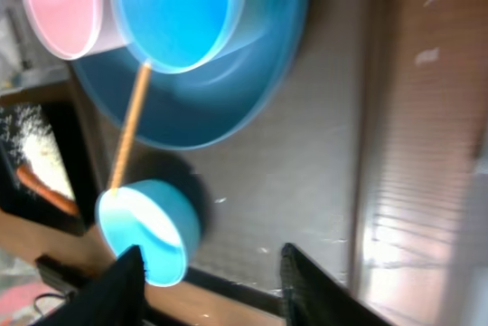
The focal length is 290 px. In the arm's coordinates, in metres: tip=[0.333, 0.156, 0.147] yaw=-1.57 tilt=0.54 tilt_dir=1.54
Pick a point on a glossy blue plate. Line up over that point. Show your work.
Glossy blue plate: pixel (203, 102)
Spot straight below the gripper: (315, 136)
Error right in the image ≈ -0.093 m
Error up in the image ≈ 0.016 m
Image right, in the arm's axes = (cos(yaw), sin(yaw)) = (cos(-1.57), sin(-1.57)) = (0.001, -1.000)
Image up, in the arm's axes = (-sin(yaw), cos(yaw)) = (1.000, 0.001)
Move = error right · image right + error up · image up = -0.093 · (0.001, -1.000) + 0.016 · (1.000, 0.001) = (0.016, 0.093) m
New position = tip + move = (0.333, 0.156) + (0.016, 0.093) = (0.349, 0.249) m
Length of the move = √(0.016² + 0.093²) = 0.094 m
Lined up to begin with (within 0.02 m)? 0.094 ≥ 0.02, so no
